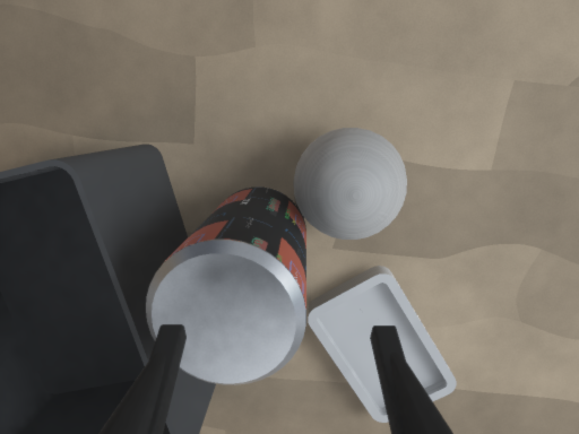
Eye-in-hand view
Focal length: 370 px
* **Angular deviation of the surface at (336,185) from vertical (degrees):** 69
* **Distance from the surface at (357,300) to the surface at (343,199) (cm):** 10.7
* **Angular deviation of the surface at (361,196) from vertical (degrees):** 84
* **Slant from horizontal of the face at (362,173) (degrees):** 22
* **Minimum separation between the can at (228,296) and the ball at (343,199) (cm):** 0.4
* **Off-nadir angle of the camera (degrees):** 15
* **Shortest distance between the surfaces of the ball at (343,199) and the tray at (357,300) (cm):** 3.9
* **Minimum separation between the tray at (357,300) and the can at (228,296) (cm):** 3.2
